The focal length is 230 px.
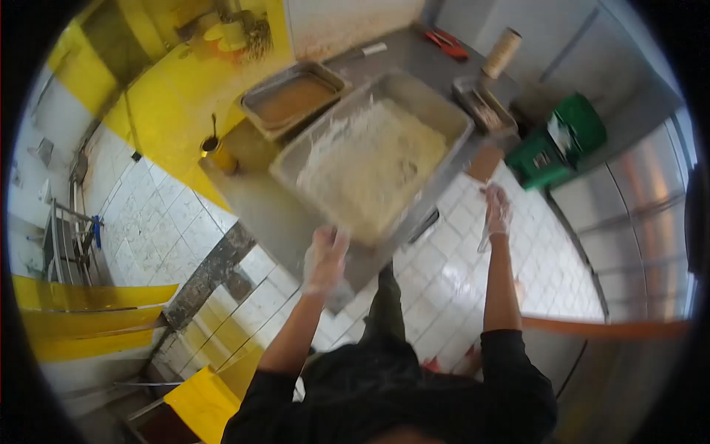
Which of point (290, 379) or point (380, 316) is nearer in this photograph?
point (290, 379)

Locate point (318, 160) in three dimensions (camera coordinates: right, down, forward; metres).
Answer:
(-0.110, -0.173, 0.623)

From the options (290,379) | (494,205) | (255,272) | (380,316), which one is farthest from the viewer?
(255,272)

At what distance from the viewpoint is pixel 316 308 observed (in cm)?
39.3

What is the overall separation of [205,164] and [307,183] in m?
0.35

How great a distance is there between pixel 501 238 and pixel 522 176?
159.8cm

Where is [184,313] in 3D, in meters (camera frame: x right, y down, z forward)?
(-1.139, 0.605, 1.084)

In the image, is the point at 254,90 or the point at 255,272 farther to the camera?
the point at 255,272

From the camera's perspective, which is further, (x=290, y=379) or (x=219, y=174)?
(x=219, y=174)

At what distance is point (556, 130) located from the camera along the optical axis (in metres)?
0.99

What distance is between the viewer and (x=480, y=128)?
70.3 centimetres

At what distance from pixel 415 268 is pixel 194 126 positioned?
132.2 cm

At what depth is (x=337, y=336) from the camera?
1.22 metres

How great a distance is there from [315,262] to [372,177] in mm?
339

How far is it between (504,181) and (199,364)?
265.8 centimetres

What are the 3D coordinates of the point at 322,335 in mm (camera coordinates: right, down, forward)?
(-212, 688, 1244)

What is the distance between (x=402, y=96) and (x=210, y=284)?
1.48 m

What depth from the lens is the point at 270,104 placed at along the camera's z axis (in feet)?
2.02

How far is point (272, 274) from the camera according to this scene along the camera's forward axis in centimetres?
128.6

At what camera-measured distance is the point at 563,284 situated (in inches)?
53.16

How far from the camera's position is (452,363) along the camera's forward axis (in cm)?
119.1

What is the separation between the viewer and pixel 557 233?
1.42m

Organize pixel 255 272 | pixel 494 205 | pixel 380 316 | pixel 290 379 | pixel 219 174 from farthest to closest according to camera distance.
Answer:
pixel 255 272
pixel 380 316
pixel 219 174
pixel 494 205
pixel 290 379
